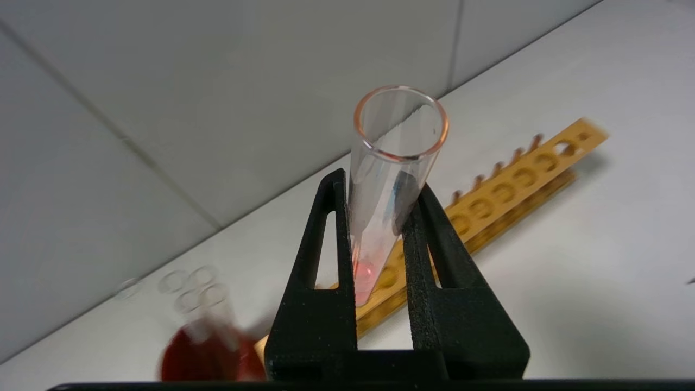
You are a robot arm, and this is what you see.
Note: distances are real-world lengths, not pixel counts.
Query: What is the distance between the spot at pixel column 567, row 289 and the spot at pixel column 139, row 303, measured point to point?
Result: About 510 millimeters, straight-line.
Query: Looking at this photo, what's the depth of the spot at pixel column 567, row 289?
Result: Looks like 377 millimeters.
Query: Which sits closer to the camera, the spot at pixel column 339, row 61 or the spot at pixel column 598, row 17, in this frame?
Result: The spot at pixel column 339, row 61 is in front.
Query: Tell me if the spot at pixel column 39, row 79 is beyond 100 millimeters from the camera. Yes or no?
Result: Yes
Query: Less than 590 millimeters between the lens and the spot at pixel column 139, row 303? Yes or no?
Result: Yes
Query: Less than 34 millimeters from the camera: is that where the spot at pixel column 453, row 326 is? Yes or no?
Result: No
